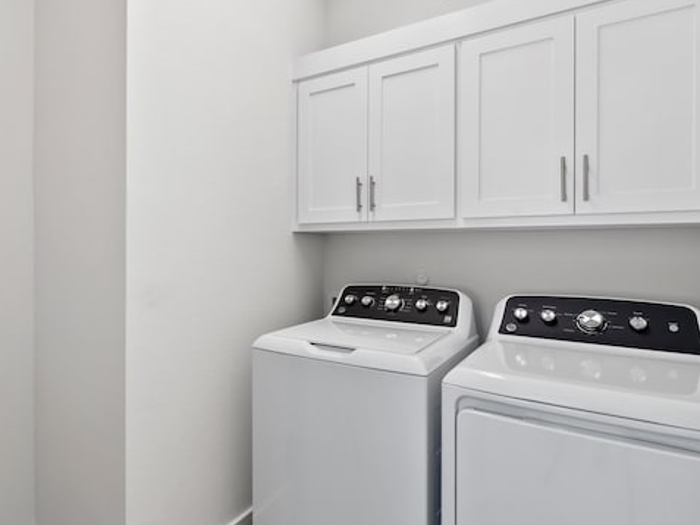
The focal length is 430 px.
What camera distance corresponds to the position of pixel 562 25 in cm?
150

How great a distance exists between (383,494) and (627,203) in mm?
1199

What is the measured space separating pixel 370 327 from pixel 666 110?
124 cm

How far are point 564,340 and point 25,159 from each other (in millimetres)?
2110

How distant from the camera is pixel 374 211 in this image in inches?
73.0

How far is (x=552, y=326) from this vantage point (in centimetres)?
165

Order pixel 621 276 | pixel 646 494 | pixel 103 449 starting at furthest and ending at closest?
pixel 621 276 > pixel 103 449 > pixel 646 494

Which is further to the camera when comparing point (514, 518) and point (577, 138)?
point (577, 138)

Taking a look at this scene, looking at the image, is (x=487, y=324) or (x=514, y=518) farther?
(x=487, y=324)

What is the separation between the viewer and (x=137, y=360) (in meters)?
1.30

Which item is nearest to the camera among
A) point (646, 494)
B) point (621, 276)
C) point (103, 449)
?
point (646, 494)

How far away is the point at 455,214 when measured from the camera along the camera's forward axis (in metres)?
1.71

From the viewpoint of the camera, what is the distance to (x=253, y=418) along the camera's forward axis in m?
1.63

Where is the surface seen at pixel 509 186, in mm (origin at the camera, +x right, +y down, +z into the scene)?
(576, -279, 1615)

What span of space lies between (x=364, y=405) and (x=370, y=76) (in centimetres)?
133

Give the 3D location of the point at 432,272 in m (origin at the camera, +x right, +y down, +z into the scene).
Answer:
(0.38, 0.04, 2.06)

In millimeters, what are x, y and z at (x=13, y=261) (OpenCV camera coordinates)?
(-1267, -2, 1489)

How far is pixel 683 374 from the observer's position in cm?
132

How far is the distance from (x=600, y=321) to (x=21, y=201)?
7.09 ft

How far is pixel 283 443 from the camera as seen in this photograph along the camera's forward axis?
1.53 meters

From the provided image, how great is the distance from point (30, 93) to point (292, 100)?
1082 mm

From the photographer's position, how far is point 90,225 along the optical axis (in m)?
1.35

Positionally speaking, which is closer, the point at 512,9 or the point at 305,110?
the point at 512,9
